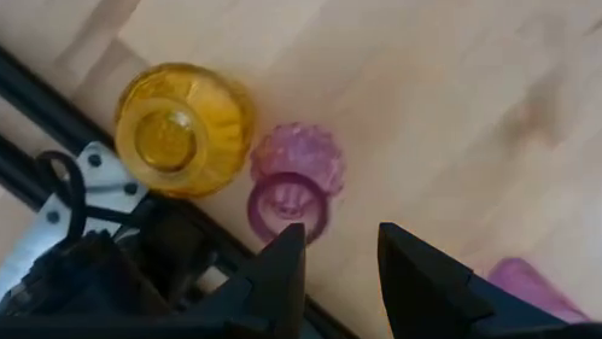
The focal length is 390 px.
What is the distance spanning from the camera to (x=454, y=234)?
0.302m

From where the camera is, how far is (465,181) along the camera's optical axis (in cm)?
28.9

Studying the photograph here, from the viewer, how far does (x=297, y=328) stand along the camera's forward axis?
87mm

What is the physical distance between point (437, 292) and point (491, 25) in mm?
244

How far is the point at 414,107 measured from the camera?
0.274 metres

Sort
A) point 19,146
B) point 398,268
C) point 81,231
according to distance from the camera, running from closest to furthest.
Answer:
point 398,268 < point 81,231 < point 19,146

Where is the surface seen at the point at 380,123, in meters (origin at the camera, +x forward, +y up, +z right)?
(0.278, 0.033, 0.057)

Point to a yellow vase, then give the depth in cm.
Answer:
(182, 130), 18.2 cm

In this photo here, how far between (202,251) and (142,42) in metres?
0.150

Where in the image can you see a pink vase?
(294,179)

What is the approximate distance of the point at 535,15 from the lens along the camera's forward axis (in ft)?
0.832

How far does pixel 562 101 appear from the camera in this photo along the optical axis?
0.269 metres

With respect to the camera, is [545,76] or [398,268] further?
[545,76]

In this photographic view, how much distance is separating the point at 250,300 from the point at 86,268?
0.137m

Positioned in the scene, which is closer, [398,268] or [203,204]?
[398,268]

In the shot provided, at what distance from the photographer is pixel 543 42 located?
10.18 inches

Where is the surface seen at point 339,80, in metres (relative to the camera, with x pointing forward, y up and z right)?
(0.270, 0.062, 0.027)

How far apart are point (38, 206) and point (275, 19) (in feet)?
0.707

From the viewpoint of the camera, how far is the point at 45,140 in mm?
278
